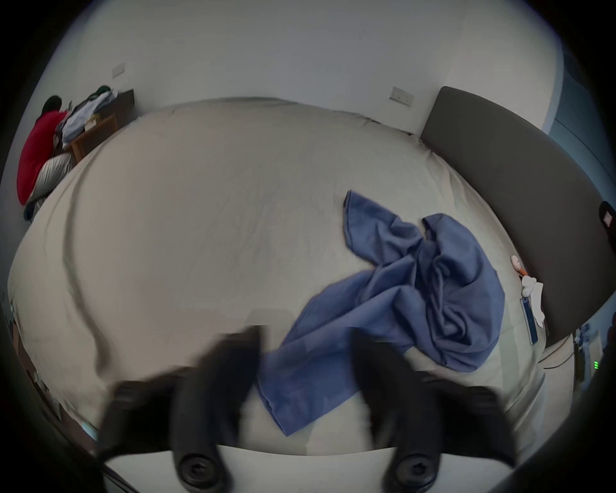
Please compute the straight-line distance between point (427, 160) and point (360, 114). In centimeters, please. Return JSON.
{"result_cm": 63.4}

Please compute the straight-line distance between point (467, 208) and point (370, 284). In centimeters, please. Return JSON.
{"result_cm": 57.2}

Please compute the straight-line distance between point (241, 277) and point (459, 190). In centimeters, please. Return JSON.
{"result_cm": 81.0}

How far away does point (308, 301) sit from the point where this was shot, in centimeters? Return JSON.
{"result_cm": 19.1}

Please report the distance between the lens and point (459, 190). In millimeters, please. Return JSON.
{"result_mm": 548}

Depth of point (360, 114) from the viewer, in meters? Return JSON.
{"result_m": 1.003}

